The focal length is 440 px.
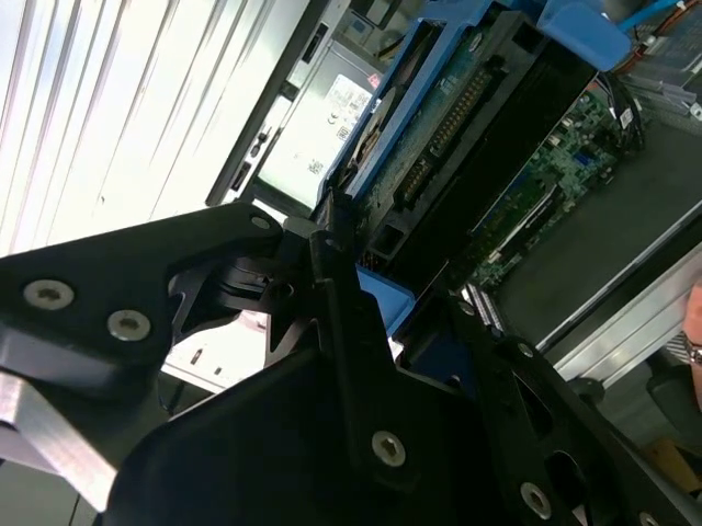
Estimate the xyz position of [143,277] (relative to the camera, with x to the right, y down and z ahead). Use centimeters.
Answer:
(-3.8, 0.3, 8.0)

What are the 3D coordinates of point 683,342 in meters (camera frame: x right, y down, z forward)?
(0.497, 0.123, 0.638)

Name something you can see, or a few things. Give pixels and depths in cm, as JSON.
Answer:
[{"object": "disk", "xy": [461, 121], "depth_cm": 12.0}]

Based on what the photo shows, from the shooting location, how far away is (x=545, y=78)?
11.1cm

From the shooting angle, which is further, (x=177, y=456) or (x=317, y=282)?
(x=317, y=282)

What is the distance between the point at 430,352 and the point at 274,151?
254 mm

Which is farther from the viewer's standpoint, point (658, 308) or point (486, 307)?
point (658, 308)

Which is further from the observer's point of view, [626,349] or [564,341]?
[626,349]

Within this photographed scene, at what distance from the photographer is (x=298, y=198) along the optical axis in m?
0.36

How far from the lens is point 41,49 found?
446 mm

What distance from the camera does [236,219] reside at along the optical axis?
0.357 ft

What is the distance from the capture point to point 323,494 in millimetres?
63

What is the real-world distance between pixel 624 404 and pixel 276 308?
2314 millimetres

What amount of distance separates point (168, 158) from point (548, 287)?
1.479 feet

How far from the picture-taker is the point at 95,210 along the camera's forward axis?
1.771 feet

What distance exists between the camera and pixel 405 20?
0.965 feet

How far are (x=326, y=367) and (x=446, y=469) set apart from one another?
0.090 ft

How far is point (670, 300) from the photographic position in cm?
60.0
